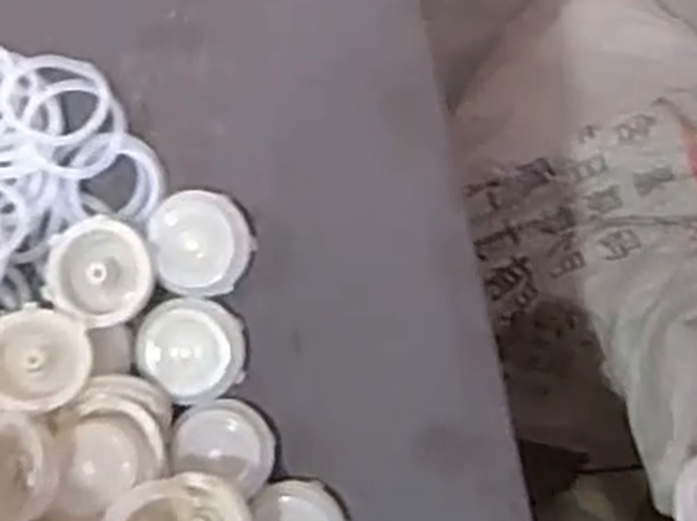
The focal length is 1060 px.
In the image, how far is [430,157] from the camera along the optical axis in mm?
587

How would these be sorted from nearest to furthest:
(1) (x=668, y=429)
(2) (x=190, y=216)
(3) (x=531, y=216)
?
1. (2) (x=190, y=216)
2. (1) (x=668, y=429)
3. (3) (x=531, y=216)

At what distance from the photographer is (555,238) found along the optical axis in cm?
97.8

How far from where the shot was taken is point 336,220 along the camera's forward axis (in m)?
0.597

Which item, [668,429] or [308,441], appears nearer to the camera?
[308,441]

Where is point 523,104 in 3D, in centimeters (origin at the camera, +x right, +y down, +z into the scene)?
(18.0, -16.0, 108.7)

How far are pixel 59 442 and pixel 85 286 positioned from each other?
3.49 inches

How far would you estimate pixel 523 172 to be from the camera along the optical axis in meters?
1.012

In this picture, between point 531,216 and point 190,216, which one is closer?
point 190,216

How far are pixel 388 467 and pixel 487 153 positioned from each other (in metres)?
0.516

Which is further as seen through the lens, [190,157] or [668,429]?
[668,429]

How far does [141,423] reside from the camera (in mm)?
566

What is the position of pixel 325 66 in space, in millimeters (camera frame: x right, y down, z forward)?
(-13, -108, 591)

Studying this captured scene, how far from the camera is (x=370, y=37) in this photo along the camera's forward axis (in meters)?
0.586

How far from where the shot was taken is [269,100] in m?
0.596

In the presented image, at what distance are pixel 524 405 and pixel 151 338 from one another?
57.7 cm

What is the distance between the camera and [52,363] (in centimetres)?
56.7

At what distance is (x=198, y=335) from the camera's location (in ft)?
1.941

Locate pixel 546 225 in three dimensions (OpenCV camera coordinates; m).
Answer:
(0.191, -0.034, 1.016)

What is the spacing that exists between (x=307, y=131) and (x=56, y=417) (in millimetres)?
207

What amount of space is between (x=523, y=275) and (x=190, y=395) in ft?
1.517

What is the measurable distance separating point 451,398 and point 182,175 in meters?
0.197

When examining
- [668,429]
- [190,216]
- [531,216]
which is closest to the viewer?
[190,216]
